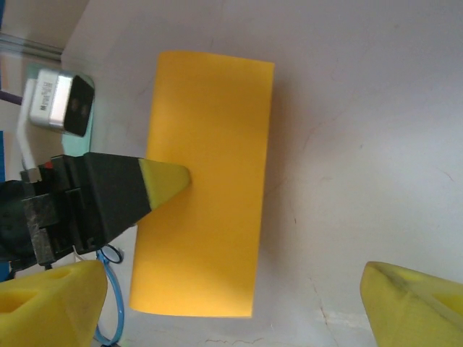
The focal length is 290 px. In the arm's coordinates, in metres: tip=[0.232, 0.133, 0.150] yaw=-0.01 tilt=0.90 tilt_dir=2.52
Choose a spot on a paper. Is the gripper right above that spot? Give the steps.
Paper: pixel (195, 263)
Where the gripper would land: (382, 223)
Offset right in the picture ≈ -0.103 m
Offset up in the picture ≈ -0.033 m
Picture right, in the arm's axes = (cos(yaw), sin(yaw)) = (cos(-0.01), sin(-0.01)) = (1.000, -0.010)
Picture up, in the arm's axes = (-sin(yaw), cos(yaw)) = (0.010, 1.000)
Move = offset right × picture right + offset up × picture up = -0.103 × (1.000, -0.010) + (-0.033) × (0.010, 1.000) = (-0.103, -0.032) m
Target = tip + move = (0.232, 0.133) + (-0.103, -0.032) = (0.129, 0.101) m
Distance to move = √((-0.103)² + (-0.032)²) = 0.108 m
Lined up (within 0.02 m)? 0.108 ≥ 0.02, so no
